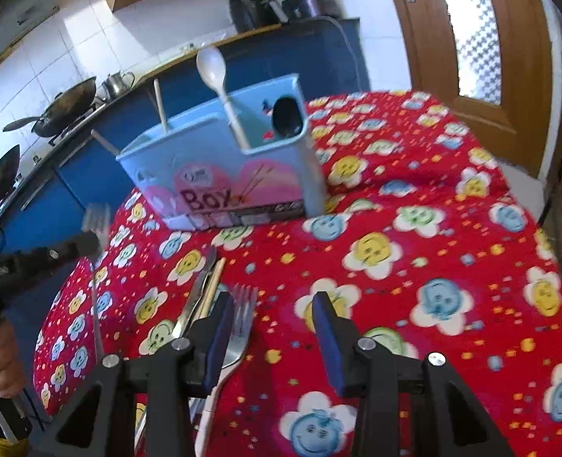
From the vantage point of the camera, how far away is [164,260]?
22.8cm

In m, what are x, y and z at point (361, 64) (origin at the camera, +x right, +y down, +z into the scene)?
(0.495, -0.993, 1.173)

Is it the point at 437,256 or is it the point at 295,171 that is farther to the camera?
the point at 295,171

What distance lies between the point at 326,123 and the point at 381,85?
1.31 m

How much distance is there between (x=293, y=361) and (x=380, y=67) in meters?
1.59

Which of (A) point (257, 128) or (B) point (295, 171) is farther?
(A) point (257, 128)

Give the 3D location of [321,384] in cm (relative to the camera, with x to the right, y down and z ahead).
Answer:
(2.3, 8.3, 10.9)

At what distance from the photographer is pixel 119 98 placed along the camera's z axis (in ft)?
1.73

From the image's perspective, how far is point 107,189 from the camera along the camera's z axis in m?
0.62

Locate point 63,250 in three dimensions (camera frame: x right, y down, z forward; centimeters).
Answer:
(-15.7, 1.4, 12.3)

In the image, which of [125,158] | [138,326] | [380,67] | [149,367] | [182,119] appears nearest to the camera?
[149,367]

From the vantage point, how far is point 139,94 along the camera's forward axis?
573 mm

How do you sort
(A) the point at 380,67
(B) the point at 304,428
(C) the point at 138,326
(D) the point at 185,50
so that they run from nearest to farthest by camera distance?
1. (B) the point at 304,428
2. (C) the point at 138,326
3. (D) the point at 185,50
4. (A) the point at 380,67

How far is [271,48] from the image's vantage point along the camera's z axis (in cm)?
79.6

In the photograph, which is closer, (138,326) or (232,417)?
(232,417)

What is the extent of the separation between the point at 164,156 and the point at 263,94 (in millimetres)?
101

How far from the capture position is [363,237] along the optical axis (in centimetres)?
17.1

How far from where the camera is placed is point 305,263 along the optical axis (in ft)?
0.57

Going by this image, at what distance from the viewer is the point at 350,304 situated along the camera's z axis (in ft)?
0.45

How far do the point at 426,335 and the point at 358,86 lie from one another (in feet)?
4.91

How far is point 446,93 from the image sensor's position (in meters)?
0.96

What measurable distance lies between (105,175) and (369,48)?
150.3 centimetres

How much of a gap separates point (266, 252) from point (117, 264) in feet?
0.67
